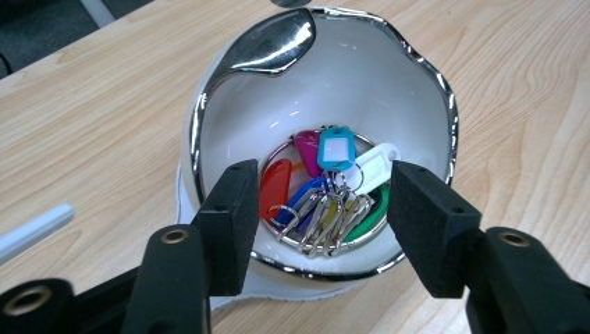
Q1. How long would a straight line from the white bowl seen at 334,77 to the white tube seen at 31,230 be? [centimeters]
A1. 15.7 centimeters.

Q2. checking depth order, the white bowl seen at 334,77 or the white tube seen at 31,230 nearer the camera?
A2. The white tube.

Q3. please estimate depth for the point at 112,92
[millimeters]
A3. 258 millimeters.

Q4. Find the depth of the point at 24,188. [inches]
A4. 8.7 inches.

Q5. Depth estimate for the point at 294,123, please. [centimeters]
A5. 19.8 centimeters.

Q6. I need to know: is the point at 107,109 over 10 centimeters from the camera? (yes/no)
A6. Yes.

